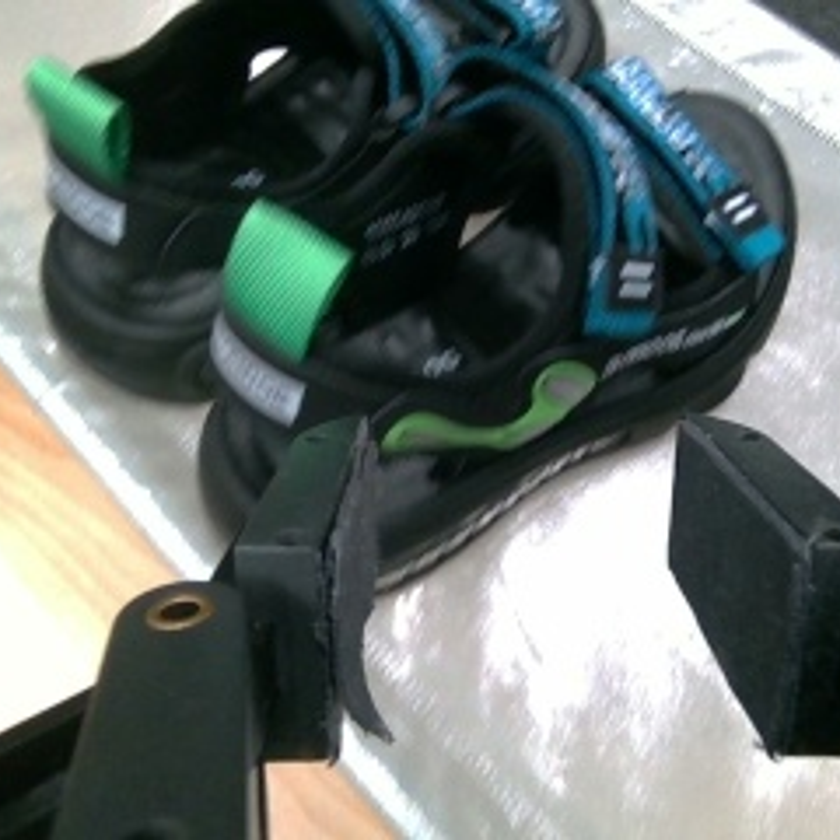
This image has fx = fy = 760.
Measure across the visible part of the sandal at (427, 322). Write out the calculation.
Physical size ≈ 18.6 cm
Opposite edges: (201, 452), (766, 128)
Size in the image = √((766 - 201)² + (452 - 128)²) = 651 px
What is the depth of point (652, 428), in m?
0.210
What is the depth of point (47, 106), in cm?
14.6
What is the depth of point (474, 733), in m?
0.184
